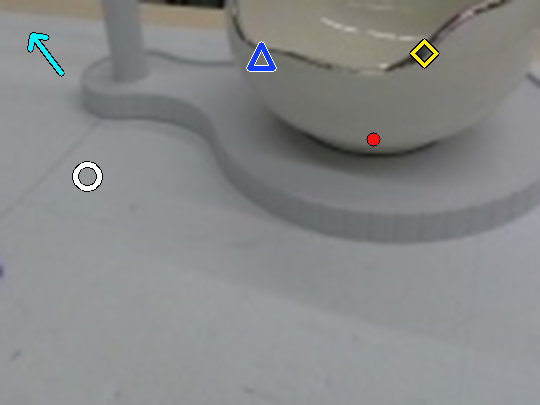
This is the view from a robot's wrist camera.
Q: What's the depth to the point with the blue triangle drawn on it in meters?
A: 0.264m.
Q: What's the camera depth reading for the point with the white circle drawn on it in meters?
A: 0.320m.
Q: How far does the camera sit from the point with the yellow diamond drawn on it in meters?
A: 0.241m.
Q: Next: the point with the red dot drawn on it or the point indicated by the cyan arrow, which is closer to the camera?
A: The point with the red dot drawn on it.
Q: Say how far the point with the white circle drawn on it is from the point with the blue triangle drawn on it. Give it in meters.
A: 0.112m.
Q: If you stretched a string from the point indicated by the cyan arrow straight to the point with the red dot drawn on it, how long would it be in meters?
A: 0.297m.
